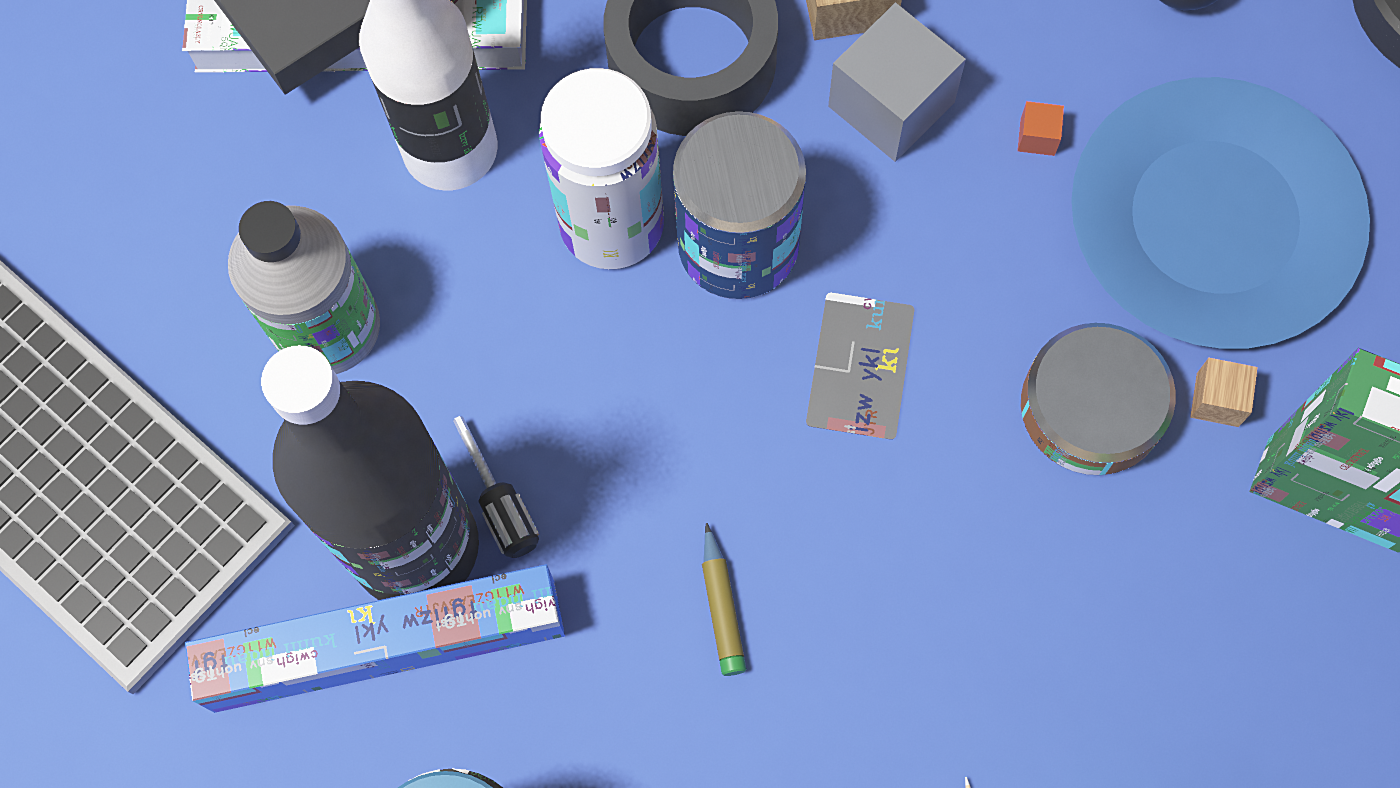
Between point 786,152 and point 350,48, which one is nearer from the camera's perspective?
point 786,152

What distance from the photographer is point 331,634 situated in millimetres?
992

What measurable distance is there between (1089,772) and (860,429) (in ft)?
0.768

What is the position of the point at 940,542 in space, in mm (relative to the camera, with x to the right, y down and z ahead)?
(139, 86, 1050)

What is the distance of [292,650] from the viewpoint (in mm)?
989

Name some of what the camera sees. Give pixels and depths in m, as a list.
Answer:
- can (1097, 398): 1.039 m
- screwdriver (501, 505): 1.037 m

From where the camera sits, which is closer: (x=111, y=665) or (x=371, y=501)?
(x=371, y=501)

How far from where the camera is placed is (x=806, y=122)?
3.723ft

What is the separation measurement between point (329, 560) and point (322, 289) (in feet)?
0.547

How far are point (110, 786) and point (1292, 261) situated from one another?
2.478 feet

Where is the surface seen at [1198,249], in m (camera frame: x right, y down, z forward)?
(0.303, -0.088, 1.100)

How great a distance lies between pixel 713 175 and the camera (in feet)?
3.294

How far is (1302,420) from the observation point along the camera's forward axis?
0.982m

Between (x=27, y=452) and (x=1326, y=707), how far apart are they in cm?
75.9

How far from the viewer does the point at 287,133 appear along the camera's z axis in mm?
1138

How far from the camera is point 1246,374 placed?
1049 mm

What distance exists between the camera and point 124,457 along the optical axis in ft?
3.462
